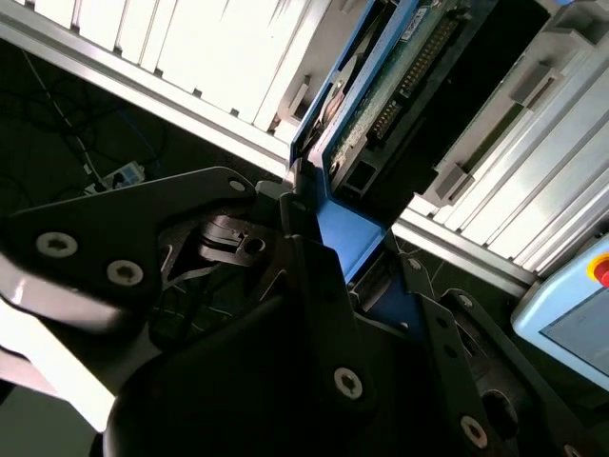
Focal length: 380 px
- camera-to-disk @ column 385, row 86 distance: 0.126 m
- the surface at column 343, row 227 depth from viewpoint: 0.127 m
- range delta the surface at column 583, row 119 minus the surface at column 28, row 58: -0.777 m
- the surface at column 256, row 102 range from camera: 0.368 m
